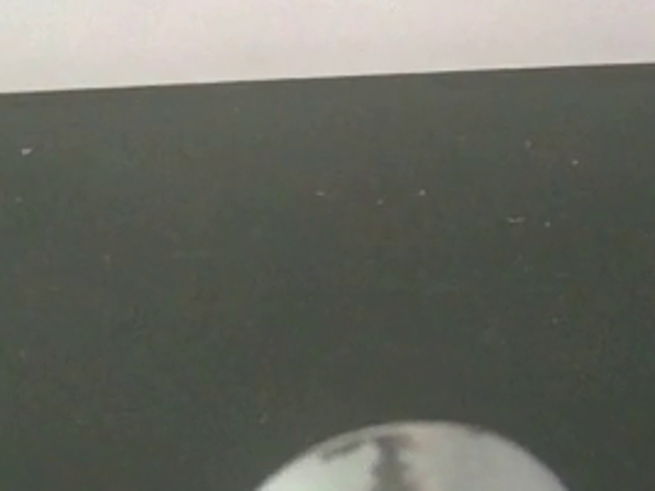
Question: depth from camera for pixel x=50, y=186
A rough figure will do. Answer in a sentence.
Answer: The distance between the lens and pixel x=50, y=186 is 53 cm.

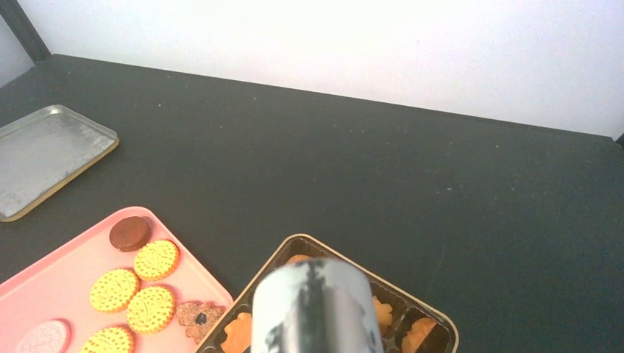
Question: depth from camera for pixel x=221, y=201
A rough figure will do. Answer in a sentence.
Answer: The distance between the lens and pixel x=221, y=201 is 43 cm.

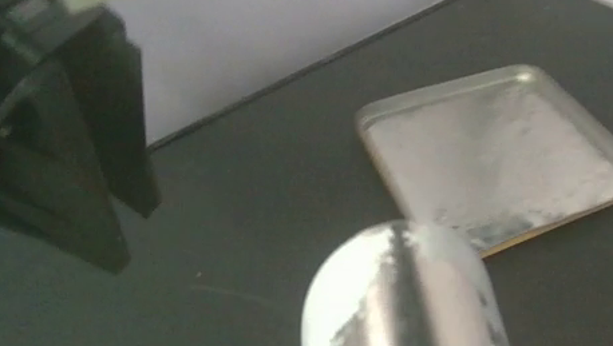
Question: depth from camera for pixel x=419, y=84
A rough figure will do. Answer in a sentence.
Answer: The distance between the lens and pixel x=419, y=84 is 56 cm.

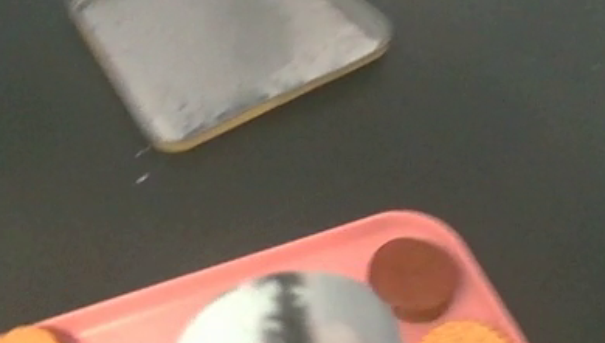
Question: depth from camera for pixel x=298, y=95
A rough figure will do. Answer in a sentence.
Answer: The distance between the lens and pixel x=298, y=95 is 45 cm.

